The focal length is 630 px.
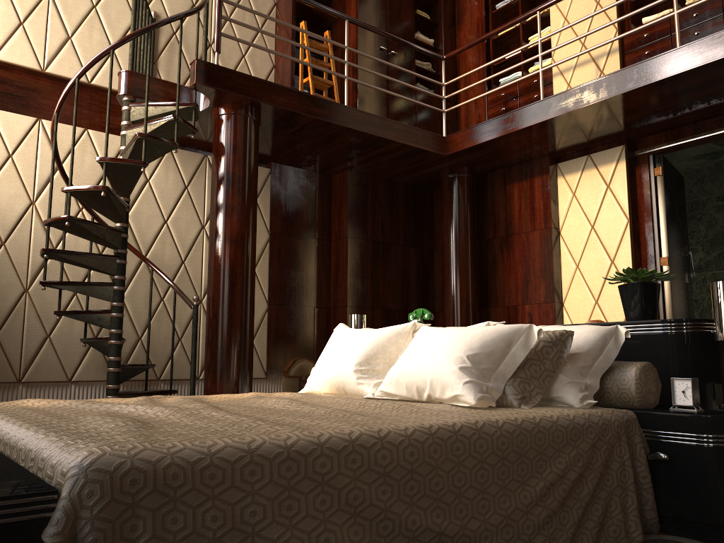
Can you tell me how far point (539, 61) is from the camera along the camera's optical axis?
456cm

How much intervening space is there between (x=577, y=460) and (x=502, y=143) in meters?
3.62

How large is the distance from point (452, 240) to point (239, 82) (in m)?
2.30

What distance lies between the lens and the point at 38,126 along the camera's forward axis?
13.9 ft

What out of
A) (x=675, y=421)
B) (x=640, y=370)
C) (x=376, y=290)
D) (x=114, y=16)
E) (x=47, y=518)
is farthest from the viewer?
(x=376, y=290)

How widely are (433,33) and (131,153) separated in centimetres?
375

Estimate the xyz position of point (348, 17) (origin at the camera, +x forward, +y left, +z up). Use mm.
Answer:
(4734, 99, 1919)

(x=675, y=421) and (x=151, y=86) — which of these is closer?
(x=675, y=421)

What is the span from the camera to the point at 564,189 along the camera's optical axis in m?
5.12

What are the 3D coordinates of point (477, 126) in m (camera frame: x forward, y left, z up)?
(4.94, -0.91, 1.14)

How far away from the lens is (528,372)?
6.39 feet

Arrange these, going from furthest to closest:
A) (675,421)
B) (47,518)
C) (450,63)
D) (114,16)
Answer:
(450,63)
(114,16)
(675,421)
(47,518)

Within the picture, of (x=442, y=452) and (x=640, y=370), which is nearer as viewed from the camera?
(x=442, y=452)

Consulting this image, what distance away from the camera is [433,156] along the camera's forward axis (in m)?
5.22

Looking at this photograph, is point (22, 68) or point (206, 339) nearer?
point (206, 339)

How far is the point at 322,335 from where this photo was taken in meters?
5.48

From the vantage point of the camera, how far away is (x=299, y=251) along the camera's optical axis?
17.8ft

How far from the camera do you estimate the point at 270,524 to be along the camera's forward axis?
3.56 ft

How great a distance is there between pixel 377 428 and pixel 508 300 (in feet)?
13.9

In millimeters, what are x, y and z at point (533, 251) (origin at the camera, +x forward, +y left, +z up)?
(5194, -1420, 167)

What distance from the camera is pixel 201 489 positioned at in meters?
1.03

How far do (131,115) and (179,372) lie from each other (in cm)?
186

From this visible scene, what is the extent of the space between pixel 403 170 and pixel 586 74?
66.4 inches
